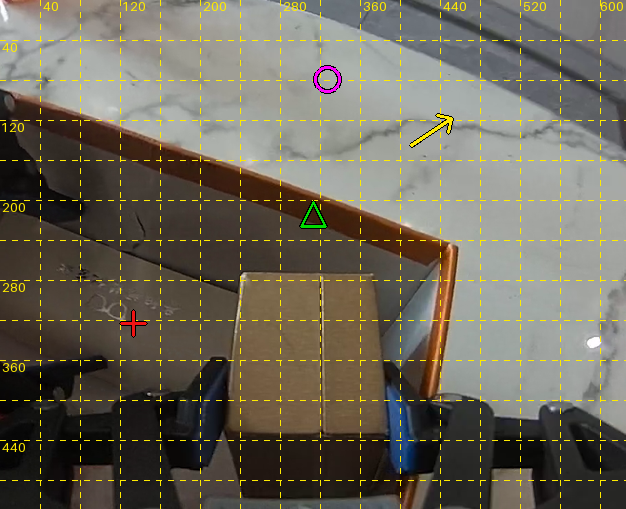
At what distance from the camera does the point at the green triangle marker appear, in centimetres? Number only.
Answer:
18.3
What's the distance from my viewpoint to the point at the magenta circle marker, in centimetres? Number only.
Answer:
39.4
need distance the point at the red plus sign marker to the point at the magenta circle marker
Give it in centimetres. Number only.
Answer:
25.6
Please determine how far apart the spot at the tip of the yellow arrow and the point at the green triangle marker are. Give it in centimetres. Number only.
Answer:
26.1
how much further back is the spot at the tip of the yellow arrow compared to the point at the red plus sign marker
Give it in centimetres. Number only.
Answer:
16.9
